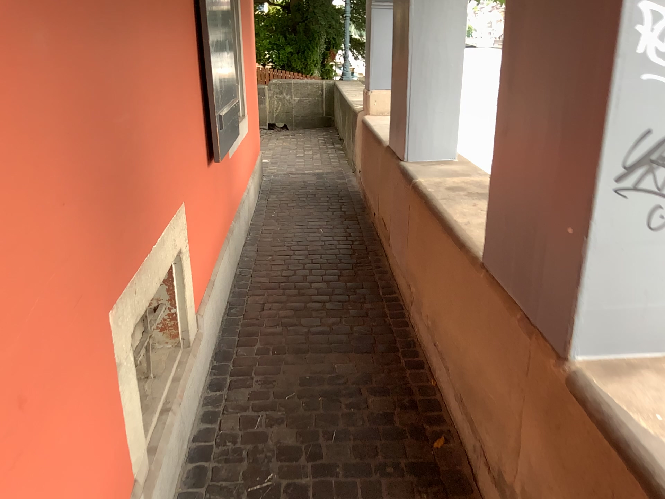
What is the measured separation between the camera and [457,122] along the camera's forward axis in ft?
10.7

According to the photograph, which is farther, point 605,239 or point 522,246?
point 522,246

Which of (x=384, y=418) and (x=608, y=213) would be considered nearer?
(x=608, y=213)

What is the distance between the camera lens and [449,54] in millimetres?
3049

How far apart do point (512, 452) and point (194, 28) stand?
83.2 inches

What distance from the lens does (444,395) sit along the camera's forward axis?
225 centimetres

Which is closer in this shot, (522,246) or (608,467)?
(608,467)

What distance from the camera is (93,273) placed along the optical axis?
1.20m

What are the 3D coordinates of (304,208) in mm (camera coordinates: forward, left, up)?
(4844, 201, 367)

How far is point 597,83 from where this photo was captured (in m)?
1.06

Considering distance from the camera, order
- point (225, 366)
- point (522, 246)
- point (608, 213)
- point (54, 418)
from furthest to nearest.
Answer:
point (225, 366) > point (522, 246) > point (608, 213) > point (54, 418)

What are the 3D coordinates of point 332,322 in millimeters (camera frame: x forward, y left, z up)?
(2887, -29, -378)

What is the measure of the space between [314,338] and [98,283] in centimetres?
161

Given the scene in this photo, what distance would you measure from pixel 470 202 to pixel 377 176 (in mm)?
1847

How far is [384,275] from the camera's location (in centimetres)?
346

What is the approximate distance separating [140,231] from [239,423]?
934mm

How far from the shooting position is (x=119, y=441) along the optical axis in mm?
1343

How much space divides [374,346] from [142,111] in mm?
1561

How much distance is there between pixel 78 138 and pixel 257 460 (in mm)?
1294

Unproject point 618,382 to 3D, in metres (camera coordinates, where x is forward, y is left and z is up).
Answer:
(1.15, -0.61, -0.28)

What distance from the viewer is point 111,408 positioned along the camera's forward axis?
1.30 meters

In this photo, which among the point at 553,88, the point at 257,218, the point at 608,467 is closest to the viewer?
the point at 608,467

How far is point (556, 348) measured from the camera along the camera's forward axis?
4.16 ft
